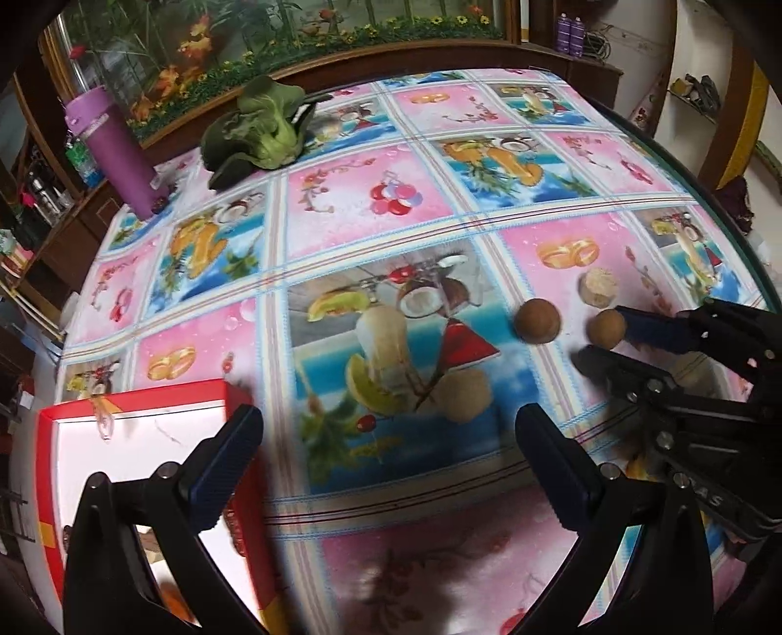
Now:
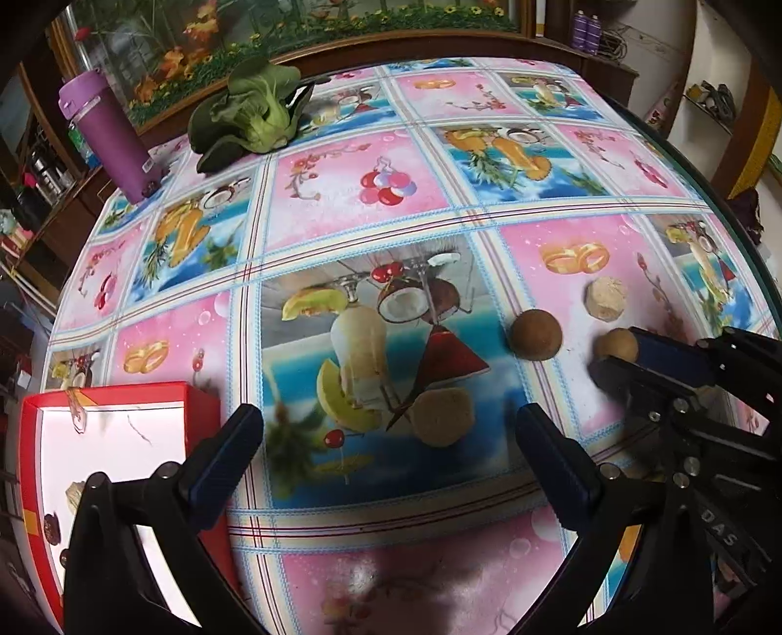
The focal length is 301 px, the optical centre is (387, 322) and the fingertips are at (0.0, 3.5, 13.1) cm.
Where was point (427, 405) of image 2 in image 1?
[448, 387]
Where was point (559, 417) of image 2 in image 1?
[565, 392]
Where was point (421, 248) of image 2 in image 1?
[432, 252]
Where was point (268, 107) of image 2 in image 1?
[276, 125]
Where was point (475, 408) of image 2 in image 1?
[491, 387]
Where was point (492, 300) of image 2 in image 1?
[498, 293]
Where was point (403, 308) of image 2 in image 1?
[420, 305]
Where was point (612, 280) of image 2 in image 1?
[603, 270]
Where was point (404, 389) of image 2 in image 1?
[427, 375]
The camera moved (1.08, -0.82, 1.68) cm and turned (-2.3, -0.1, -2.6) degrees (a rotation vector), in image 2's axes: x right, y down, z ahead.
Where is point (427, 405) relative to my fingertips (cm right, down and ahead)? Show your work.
In image 1: (448, 387)
Lens distortion: small
Without the rotation = (448, 387) rotated by (2.3, 0.1, 2.6) degrees = (445, 377)
Parallax in y = 377 - 405 = -28 px
Pixels from centre = 377 - 322 = 55 px
Depth = (focal length · move down - pixels from centre · move ahead) / parallax = (301 · (-0.82) - 55 · 1.68) / (-28) = (-246.82 - 92.4) / (-28) = -339.22 / (-28) = 12.1 cm
Right of the camera ≈ 1.6 cm
Down from the camera ≈ 3.5 cm
From the fingertips = (right, down, depth) - fingertips = (1.6, 3.5, 12.1) - (0.0, 3.5, 13.1) = (1.6, 0.0, -1.0) cm
Would closing now pinch that exact spot? yes
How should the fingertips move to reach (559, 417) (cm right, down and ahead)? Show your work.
In image 1: (565, 392)
Lens distortion: large, but it has little effect on this depth
Without the rotation = (565, 392) rotated by (2.3, 0.1, 2.6) degrees = (561, 387)
Parallax in y = 387 - 417 = -30 px
Pixels from centre = 387 - 322 = 65 px
Depth = (focal length · move down - pixels from centre · move ahead) / parallax = (301 · (-0.82) - 65 · 1.68) / (-30) = (-246.82 - 109.2) / (-30) = -356.02 / (-30) = 11.9 cm
Right of the camera ≈ 8.1 cm
Down from the camera ≈ 4.5 cm
From the fingertips = (right, down, depth) - fingertips = (8.1, 4.5, 11.9) - (0.0, 3.5, 13.1) = (8.1, 1.0, -1.2) cm
Would closing now pinch that exact spot? no
